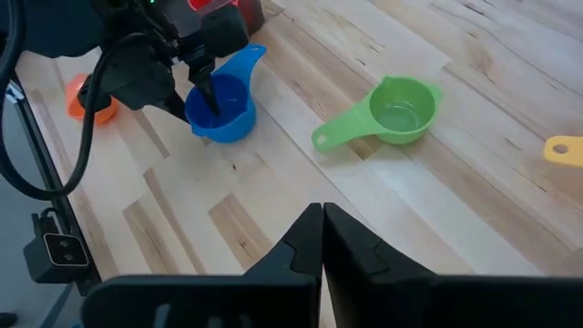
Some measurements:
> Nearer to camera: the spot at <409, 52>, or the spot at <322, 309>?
spot at <322, 309>
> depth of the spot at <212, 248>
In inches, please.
13.0
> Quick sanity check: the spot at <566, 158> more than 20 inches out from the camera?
no
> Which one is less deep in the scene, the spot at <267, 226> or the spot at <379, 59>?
spot at <267, 226>
